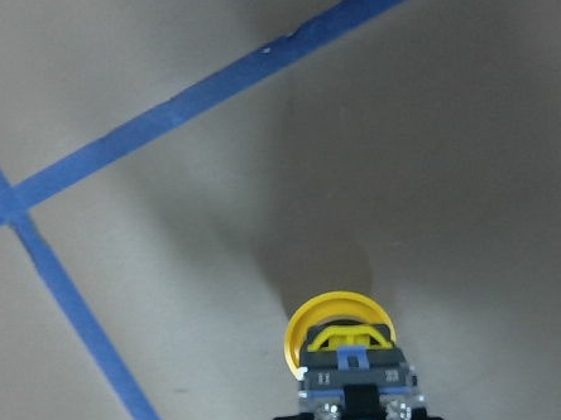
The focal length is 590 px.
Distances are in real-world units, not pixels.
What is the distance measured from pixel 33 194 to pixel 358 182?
121mm

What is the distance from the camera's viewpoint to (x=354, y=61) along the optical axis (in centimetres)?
21.0

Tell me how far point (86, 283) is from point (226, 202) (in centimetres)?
6.3

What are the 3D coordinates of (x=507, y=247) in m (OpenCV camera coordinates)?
(0.087, 0.014, 0.220)

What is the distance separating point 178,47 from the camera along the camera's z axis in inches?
8.35

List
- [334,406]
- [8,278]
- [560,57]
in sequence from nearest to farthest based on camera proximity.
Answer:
[334,406]
[560,57]
[8,278]

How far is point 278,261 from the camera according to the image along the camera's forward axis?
0.736ft

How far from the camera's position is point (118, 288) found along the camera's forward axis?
0.228m

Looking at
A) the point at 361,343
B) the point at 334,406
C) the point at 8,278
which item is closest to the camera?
the point at 334,406

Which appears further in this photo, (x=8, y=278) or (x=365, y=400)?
(x=8, y=278)

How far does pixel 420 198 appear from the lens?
0.714 ft

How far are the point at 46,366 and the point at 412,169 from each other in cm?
16.3

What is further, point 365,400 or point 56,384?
point 56,384

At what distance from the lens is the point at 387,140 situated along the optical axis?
0.214 m

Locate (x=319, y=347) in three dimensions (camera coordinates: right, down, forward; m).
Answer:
(0.011, 0.040, 0.166)

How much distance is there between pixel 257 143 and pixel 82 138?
63mm

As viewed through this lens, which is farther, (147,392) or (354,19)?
(147,392)

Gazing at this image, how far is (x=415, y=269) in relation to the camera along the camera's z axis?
223mm

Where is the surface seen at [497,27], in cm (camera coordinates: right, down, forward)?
(7.6, -6.4, 20.6)

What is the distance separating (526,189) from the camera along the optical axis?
21.5 centimetres

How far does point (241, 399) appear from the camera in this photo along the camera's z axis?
0.771ft

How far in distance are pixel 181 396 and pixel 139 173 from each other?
91 mm

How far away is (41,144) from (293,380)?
0.131 metres
